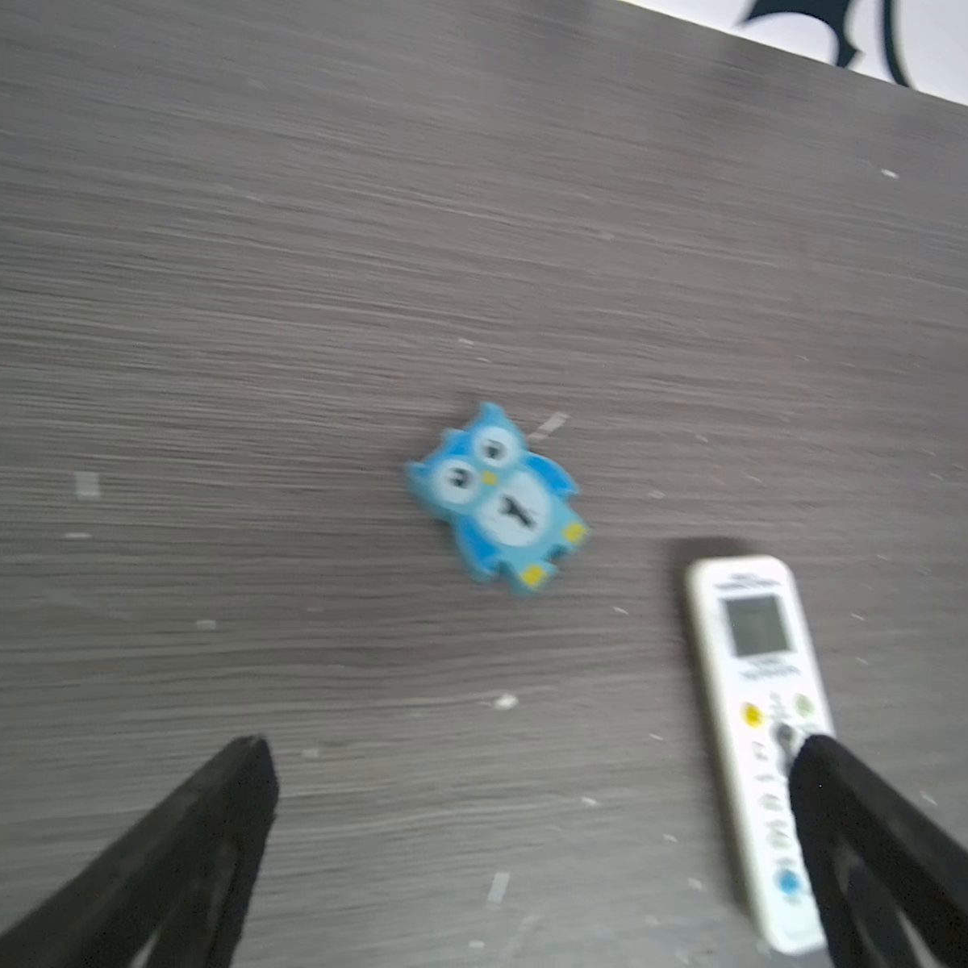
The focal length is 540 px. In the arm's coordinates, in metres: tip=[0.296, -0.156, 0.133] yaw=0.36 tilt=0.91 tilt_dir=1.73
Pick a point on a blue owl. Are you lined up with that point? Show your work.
Blue owl: pixel (487, 486)
Spot straight below the gripper: (435, 745)
Error right in the picture ≈ 0.014 m
Error up in the picture ≈ 0.091 m
Picture right, in the arm's axes = (cos(yaw), sin(yaw)) = (cos(0.36), sin(0.36)) = (0.936, 0.352)
Picture up, in the arm's axes = (-sin(yaw), cos(yaw)) = (-0.352, 0.936)
Move = error right · picture right + error up · picture up = 0.014 · (0.936, 0.352) + 0.091 · (-0.352, 0.936) = (-0.019, 0.090) m
Goal = tip + move = (0.296, -0.156) + (-0.019, 0.090) = (0.277, -0.066) m
Distance to move = √((-0.019)² + 0.090²) = 0.092 m
Lined up (within 0.02 m)? 0.092 ≥ 0.02, so no
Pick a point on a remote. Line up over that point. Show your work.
Remote: pixel (745, 607)
Spot straight below the gripper: (435, 745)
Error right in the picture ≈ 0.128 m
Error up in the picture ≈ 0.049 m
Picture right, in the arm's axes = (cos(yaw), sin(yaw)) = (cos(0.36), sin(0.36)) = (0.936, 0.352)
Picture up, in the arm's axes = (-sin(yaw), cos(yaw)) = (-0.352, 0.936)
Move = error right · picture right + error up · picture up = 0.128 · (0.936, 0.352) + 0.049 · (-0.352, 0.936) = (0.103, 0.091) m
Goal = tip + move = (0.296, -0.156) + (0.103, 0.091) = (0.399, -0.065) m
Distance to move = √(0.103² + 0.091²) = 0.137 m
Lined up already (within 0.02 m)? 0.137 ≥ 0.02, so no
